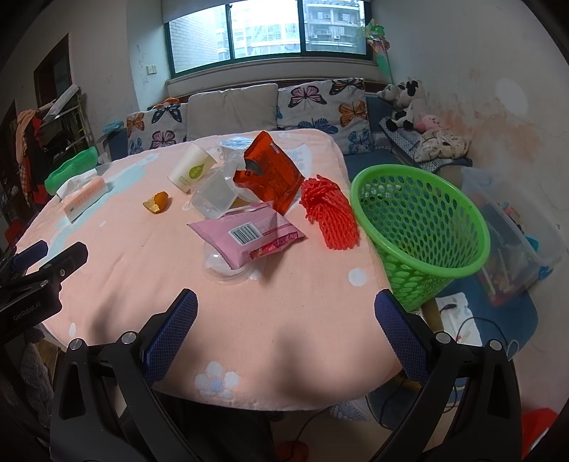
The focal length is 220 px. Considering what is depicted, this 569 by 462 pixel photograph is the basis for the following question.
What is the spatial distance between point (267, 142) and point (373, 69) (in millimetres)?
2061

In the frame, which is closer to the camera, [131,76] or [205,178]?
[205,178]

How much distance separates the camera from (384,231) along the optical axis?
19.30 inches

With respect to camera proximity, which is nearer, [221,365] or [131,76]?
[221,365]

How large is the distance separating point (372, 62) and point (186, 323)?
233.0 centimetres

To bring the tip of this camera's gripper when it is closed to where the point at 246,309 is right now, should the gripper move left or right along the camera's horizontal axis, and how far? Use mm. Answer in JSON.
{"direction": "left", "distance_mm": 41}

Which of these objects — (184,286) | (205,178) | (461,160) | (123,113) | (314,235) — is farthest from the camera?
(123,113)

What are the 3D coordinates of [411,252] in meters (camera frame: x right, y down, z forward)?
(0.316, 0.058, 0.487)

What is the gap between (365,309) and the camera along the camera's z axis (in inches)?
7.89

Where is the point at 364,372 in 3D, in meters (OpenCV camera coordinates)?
(0.069, 0.127, 0.155)

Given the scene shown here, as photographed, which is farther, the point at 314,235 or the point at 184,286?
the point at 314,235

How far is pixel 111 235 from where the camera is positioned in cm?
31.6

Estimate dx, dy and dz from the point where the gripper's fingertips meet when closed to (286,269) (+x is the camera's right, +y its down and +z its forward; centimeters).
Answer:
(-0.1, 0.9, 11.8)

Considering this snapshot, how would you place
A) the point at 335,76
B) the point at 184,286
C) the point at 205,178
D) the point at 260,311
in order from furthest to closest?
the point at 335,76
the point at 205,178
the point at 184,286
the point at 260,311

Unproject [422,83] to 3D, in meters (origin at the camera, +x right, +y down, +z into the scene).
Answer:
(0.829, -0.892, 0.918)

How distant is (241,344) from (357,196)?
0.26m

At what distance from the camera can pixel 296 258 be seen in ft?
0.85

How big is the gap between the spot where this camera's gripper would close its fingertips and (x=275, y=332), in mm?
87

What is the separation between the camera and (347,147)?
1.20 m

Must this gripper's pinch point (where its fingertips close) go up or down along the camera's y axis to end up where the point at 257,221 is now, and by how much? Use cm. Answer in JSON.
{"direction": "up", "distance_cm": 4.6}

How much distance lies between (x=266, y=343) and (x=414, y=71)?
162.3 cm

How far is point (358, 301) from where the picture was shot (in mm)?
209

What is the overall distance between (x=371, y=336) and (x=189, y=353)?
0.575 ft

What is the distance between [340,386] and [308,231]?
195 millimetres

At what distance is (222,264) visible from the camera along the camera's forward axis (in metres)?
0.26

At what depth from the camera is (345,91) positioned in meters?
1.07

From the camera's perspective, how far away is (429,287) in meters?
0.28
